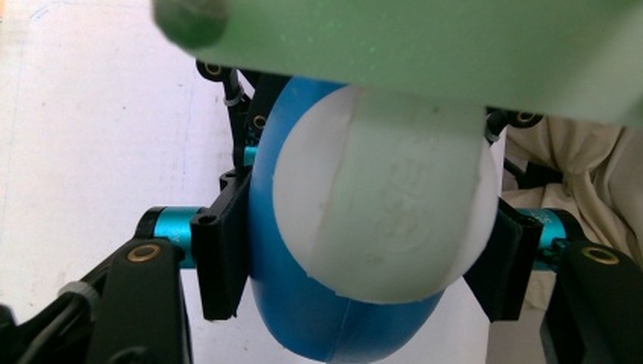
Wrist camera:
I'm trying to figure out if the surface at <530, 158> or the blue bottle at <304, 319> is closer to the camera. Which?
blue bottle at <304, 319>

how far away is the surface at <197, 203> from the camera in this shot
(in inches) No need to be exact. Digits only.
12

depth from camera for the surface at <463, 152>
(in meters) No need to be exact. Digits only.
0.06

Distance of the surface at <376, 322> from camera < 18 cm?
yes

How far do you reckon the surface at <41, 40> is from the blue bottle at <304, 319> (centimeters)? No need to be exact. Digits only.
41

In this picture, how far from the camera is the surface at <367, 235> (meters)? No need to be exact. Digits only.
0.06

